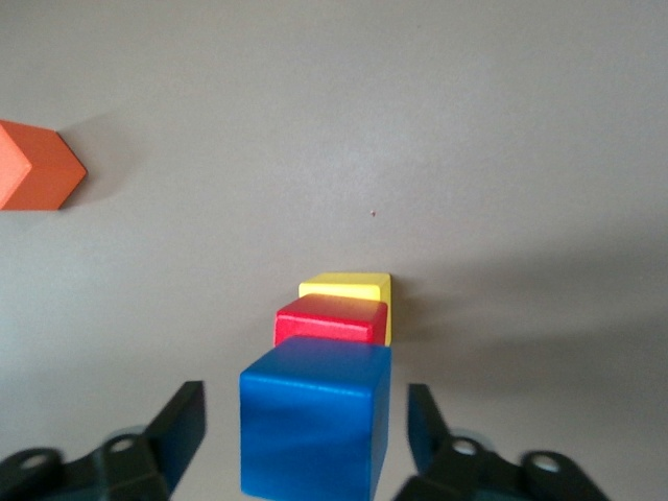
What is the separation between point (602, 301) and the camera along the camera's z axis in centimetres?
24.6

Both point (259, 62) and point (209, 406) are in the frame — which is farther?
point (209, 406)

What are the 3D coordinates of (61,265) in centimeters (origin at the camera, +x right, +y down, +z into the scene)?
(-24.5, 1.2, 35.6)

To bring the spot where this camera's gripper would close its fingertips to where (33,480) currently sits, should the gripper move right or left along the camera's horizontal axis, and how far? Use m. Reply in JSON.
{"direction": "left", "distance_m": 0.059}

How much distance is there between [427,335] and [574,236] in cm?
11.2

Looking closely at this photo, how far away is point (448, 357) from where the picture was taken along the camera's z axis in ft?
0.899

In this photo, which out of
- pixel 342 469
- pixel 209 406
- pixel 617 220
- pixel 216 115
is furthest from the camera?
pixel 209 406

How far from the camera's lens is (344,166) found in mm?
280

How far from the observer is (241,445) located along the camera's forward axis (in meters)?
0.148

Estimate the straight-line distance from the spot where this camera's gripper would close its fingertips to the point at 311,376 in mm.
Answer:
25

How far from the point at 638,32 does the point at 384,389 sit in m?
0.245

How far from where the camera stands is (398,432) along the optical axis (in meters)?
0.289

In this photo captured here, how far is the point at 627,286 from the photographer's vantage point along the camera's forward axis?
24.1cm

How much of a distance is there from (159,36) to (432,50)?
20.8 cm

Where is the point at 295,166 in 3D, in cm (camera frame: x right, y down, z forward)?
(-2.9, -6.1, 28.9)

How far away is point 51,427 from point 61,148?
25.9 centimetres

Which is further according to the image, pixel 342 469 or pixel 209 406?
pixel 209 406

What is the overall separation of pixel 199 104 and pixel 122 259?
0.144m

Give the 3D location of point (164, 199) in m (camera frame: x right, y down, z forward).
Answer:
(-0.137, -0.042, 0.321)

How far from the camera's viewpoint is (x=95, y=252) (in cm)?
34.4

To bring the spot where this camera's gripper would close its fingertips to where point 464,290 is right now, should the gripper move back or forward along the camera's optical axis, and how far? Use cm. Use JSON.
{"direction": "forward", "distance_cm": 10.3}

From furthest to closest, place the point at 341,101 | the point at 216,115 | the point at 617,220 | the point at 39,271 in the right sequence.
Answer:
the point at 39,271, the point at 216,115, the point at 341,101, the point at 617,220

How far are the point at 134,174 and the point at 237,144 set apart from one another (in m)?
0.096

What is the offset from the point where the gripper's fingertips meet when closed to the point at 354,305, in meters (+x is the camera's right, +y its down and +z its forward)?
(0.020, -0.031, 0.053)

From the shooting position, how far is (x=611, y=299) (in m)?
0.244

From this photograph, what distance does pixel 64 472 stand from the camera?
102mm

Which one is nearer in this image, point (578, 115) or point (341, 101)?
point (578, 115)
